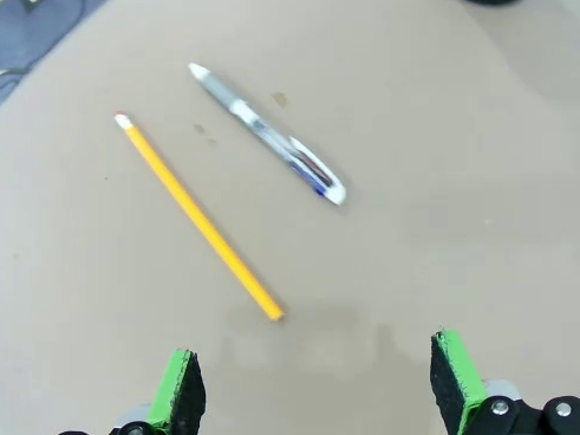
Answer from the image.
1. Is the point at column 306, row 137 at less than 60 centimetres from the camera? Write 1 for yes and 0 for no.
1
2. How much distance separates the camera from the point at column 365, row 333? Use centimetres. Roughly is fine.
24
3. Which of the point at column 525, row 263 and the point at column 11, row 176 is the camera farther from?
point at column 11, row 176
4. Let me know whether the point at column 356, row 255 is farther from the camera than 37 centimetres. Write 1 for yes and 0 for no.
0
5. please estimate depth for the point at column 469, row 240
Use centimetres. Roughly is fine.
24
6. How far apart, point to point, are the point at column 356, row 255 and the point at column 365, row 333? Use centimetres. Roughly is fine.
5
